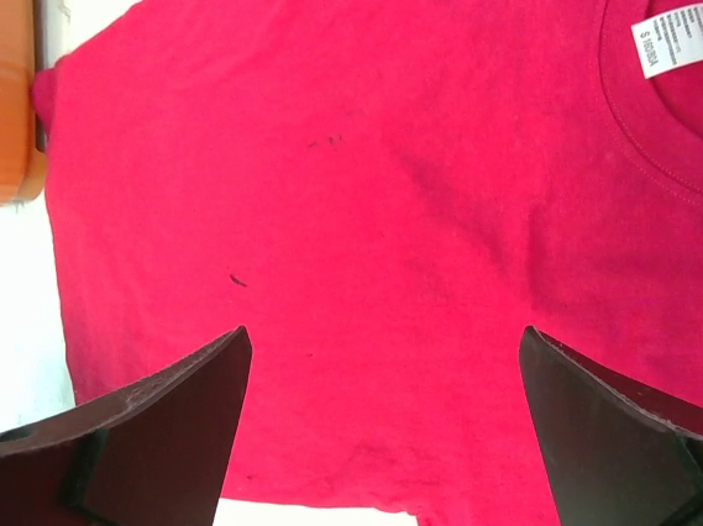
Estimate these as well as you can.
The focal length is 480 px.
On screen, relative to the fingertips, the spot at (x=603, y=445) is lower.
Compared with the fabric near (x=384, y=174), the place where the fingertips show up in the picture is lower.
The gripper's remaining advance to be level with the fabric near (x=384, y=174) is 15.9 centimeters.
